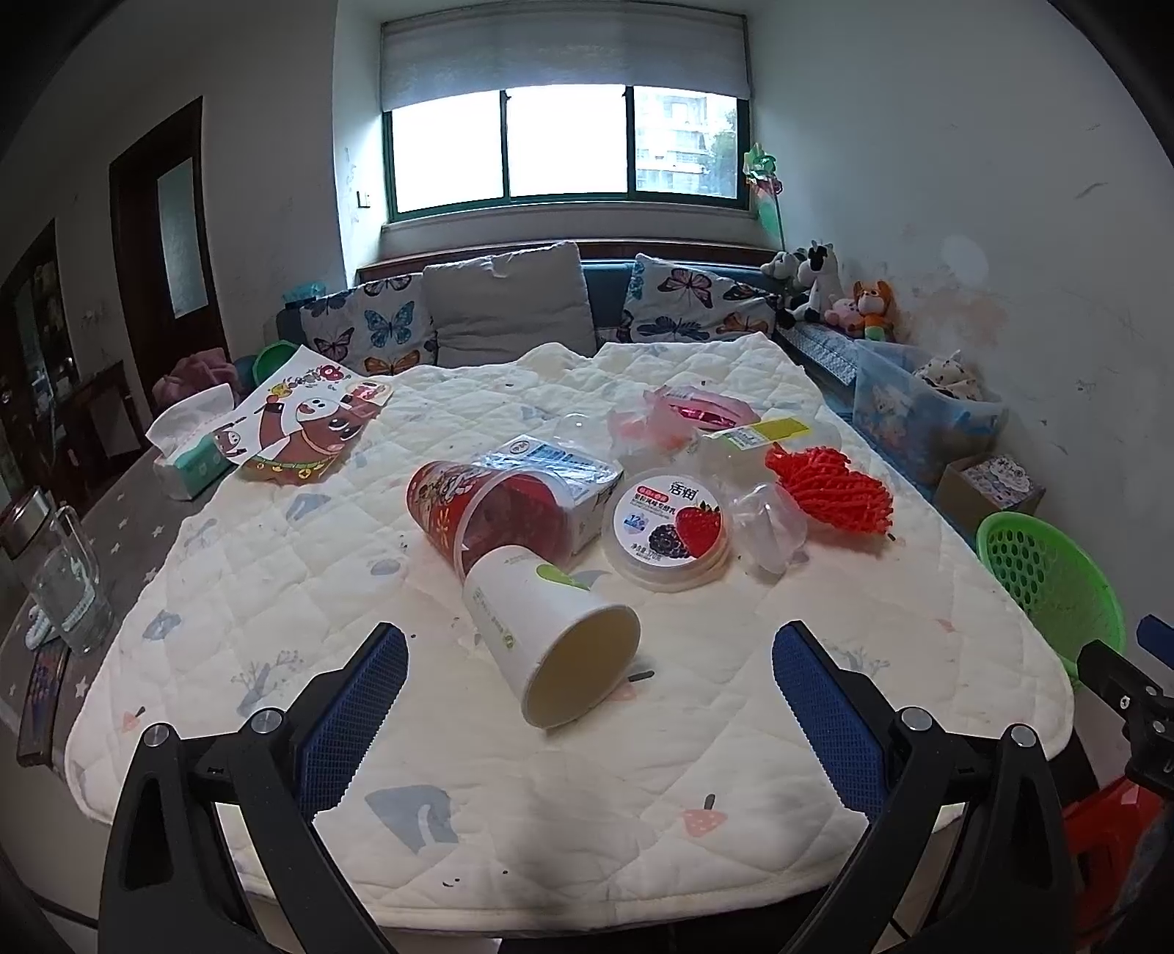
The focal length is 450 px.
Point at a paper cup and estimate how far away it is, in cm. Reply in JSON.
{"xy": [560, 643], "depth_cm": 18.8}
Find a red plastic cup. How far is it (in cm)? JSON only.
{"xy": [470, 511], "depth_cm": 24.4}
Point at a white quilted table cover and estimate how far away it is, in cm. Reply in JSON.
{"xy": [475, 820], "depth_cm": 17.2}
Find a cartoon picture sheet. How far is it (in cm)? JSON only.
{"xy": [291, 428], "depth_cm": 47.5}
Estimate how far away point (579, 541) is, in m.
0.32
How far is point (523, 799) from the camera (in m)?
0.18
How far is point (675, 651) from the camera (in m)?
0.26
